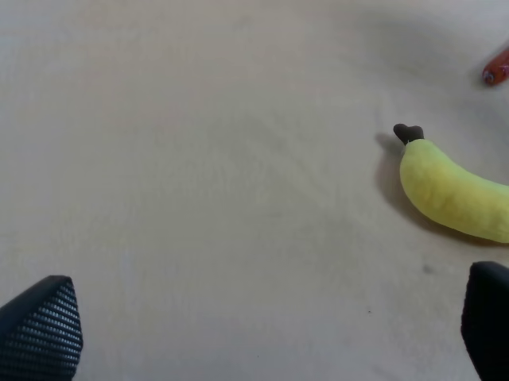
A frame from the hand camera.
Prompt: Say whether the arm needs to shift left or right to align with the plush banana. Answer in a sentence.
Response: To line up with the plush banana, the gripper must shift right.

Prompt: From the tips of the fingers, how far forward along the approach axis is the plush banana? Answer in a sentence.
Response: Counting only the direction the gripper points, the plush banana is ahead of the jaw tips by 25 centimeters.

